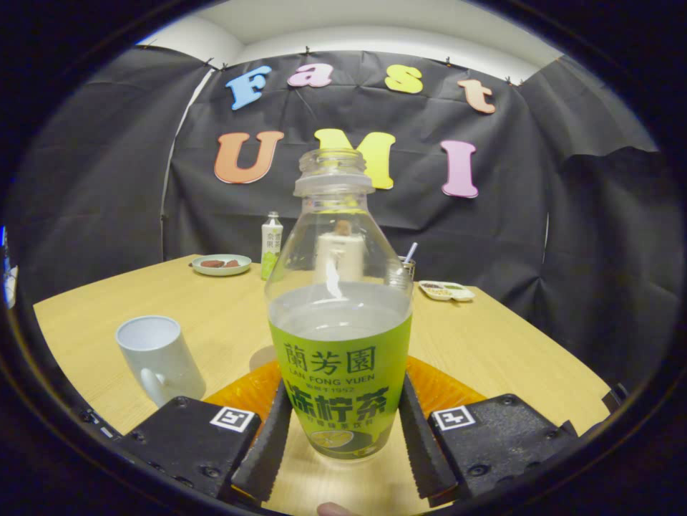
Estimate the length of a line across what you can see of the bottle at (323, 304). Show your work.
Actual size ≈ 5.7 cm
Edge pixels: (268, 304), (411, 304)
Apparent size = 411 − 268 = 143 px
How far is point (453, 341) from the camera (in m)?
0.36
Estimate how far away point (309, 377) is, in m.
0.08
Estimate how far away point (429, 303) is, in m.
0.56
